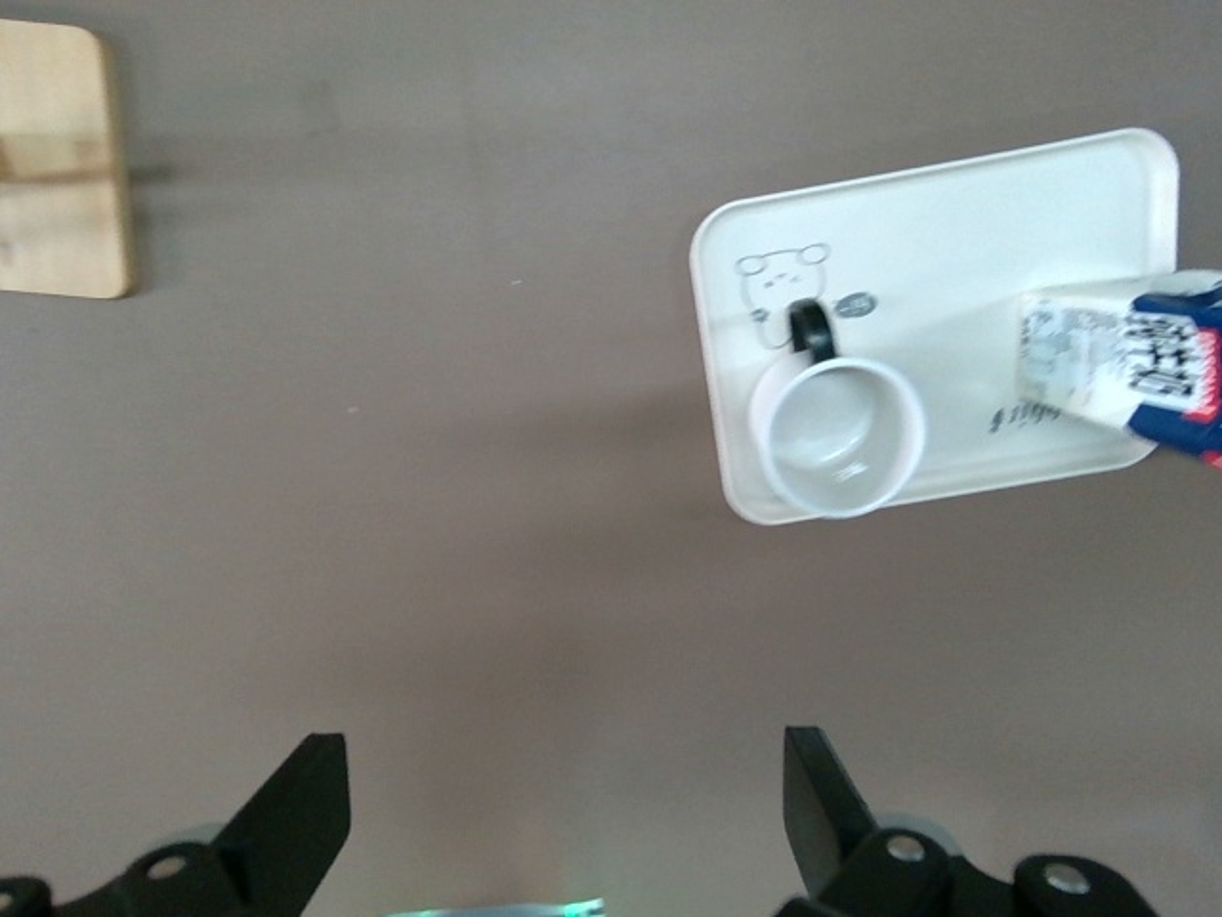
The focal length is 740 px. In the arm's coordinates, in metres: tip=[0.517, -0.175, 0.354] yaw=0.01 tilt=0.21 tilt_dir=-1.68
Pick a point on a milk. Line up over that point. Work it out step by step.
Milk: pixel (1137, 363)
Spot straight below the gripper: (614, 403)
Gap right in the picture ≈ 0.285 m
Gap up in the picture ≈ 0.039 m
Picture right, in the arm's axes = (cos(yaw), sin(yaw)) = (cos(0.01), sin(0.01)) = (1.000, 0.010)
Picture up, in the arm's axes = (-sin(yaw), cos(yaw)) = (-0.010, 1.000)
Move = gap right × picture right + gap up × picture up = 0.285 × (1.000, 0.010) + 0.039 × (-0.010, 1.000) = (0.285, 0.042) m
New position = tip + move = (0.517, -0.175) + (0.285, 0.042) = (0.802, -0.133) m
Distance to move = √(0.285² + 0.042²) = 0.288 m
Lined up before moving (within 0.02 m)? 0.288 ≥ 0.02, so no
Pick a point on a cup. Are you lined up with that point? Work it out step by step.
Cup: pixel (839, 438)
Spot straight below the gripper: (614, 403)
Gap right in the picture ≈ 0.156 m
Gap up in the picture ≈ -0.027 m
Picture right, in the arm's axes = (cos(yaw), sin(yaw)) = (cos(0.01), sin(0.01)) = (1.000, 0.010)
Picture up, in the arm's axes = (-sin(yaw), cos(yaw)) = (-0.010, 1.000)
Move = gap right × picture right + gap up × picture up = 0.156 × (1.000, 0.010) + (-0.027) × (-0.010, 1.000) = (0.156, -0.025) m
New position = tip + move = (0.517, -0.175) + (0.156, -0.025) = (0.673, -0.200) m
Distance to move = √(0.156² + (-0.025)²) = 0.158 m
Lined up (within 0.02 m)? 0.158 ≥ 0.02, so no
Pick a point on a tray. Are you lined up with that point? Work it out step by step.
Tray: pixel (957, 251)
Spot straight below the gripper: (614, 403)
Gap right in the picture ≈ 0.224 m
Gap up in the picture ≈ 0.097 m
Picture right, in the arm's axes = (cos(yaw), sin(yaw)) = (cos(0.01), sin(0.01)) = (1.000, 0.010)
Picture up, in the arm's axes = (-sin(yaw), cos(yaw)) = (-0.010, 1.000)
Move = gap right × picture right + gap up × picture up = 0.224 × (1.000, 0.010) + 0.097 × (-0.010, 1.000) = (0.223, 0.099) m
New position = tip + move = (0.517, -0.175) + (0.223, 0.099) = (0.740, -0.076) m
Distance to move = √(0.223² + 0.099²) = 0.244 m
Lined up (within 0.02 m)? 0.244 ≥ 0.02, so no
